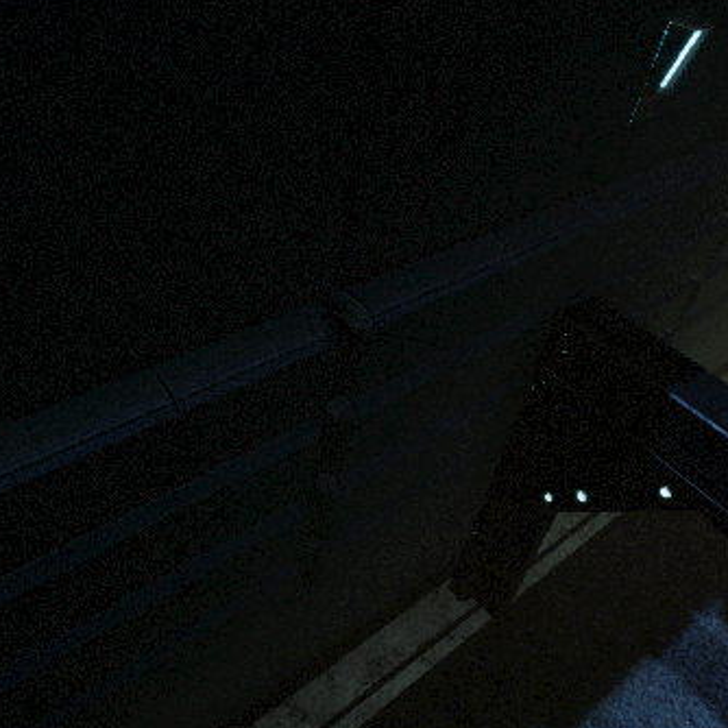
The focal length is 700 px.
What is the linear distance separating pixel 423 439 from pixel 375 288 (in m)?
2.11

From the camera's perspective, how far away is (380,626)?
9.63m

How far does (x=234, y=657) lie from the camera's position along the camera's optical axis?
745cm

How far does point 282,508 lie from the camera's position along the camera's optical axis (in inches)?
222

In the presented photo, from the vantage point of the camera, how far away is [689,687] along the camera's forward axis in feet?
32.1

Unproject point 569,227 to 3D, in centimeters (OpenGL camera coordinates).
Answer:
(174, 119, -599)

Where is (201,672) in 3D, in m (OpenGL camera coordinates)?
(-1.60, -2.92, -7.15)

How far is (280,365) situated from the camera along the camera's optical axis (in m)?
4.43

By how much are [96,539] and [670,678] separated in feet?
26.9

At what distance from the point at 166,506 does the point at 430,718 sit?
18.8ft

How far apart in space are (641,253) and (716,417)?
198cm

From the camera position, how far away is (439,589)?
33.2 feet

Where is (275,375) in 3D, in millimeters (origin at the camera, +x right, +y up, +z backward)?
(-573, -56, -4442)

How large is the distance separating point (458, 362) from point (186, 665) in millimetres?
3471

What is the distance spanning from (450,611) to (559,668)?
4.75 feet

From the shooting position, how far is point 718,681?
32.5ft

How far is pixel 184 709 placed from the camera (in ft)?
24.4

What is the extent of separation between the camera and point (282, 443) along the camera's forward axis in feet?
16.9
